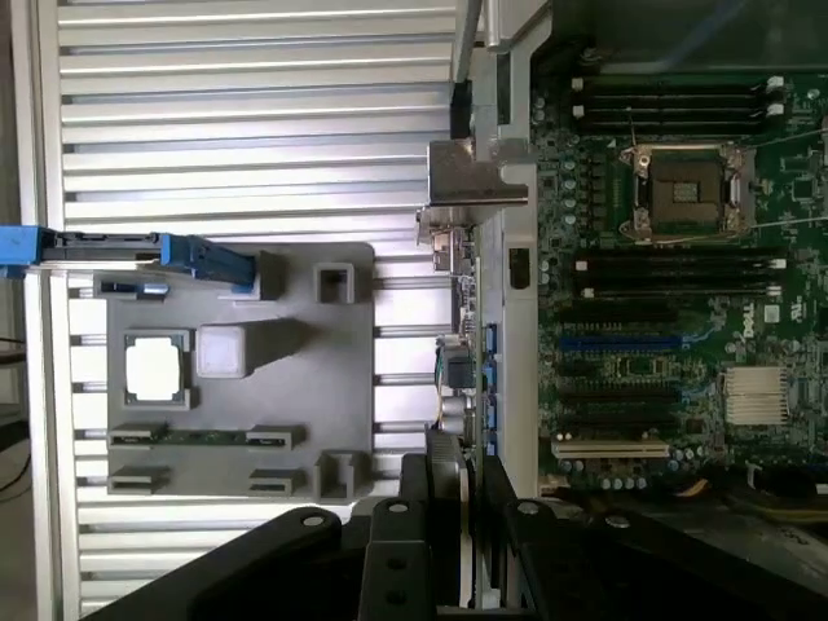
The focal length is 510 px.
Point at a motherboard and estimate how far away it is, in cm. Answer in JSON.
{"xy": [682, 184], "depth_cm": 38.8}
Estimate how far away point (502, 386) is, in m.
0.250
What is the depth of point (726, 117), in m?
0.384
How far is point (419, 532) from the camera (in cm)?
9.7
